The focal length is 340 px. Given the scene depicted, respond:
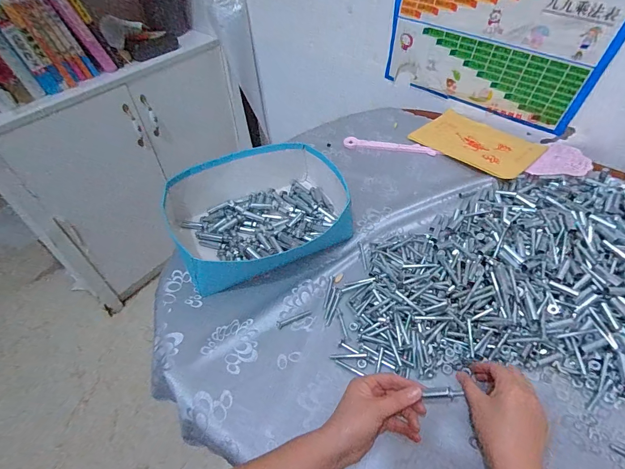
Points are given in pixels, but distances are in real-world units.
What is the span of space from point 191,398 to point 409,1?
92.9 cm

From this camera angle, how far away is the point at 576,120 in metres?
0.76

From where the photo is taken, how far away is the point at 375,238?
0.62 metres

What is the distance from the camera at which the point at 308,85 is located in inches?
51.68

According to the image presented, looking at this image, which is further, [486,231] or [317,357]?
[486,231]

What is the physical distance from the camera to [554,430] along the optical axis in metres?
0.41

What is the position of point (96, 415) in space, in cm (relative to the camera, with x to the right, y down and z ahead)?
(-72.0, 60.3, 113.5)

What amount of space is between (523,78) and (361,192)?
46.1 cm

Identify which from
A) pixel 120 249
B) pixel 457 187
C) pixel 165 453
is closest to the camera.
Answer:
pixel 457 187

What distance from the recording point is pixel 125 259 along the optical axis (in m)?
1.32

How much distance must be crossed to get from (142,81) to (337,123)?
2.146ft

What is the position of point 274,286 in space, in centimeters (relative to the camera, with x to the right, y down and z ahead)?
(-6.1, 8.4, 55.0)

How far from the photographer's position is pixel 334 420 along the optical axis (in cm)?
38.0

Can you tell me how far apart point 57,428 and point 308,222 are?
115.7 cm

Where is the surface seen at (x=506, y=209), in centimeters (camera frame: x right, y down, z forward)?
(35.4, -4.5, 61.5)

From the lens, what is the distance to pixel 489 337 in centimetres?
47.2

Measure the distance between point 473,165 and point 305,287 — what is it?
48.9 centimetres

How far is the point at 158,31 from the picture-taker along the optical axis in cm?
112.7

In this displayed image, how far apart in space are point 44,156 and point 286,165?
2.543 ft

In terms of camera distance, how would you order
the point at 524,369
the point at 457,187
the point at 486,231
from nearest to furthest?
the point at 524,369 → the point at 486,231 → the point at 457,187

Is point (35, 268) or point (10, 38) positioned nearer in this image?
point (10, 38)

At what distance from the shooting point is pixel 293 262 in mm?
571
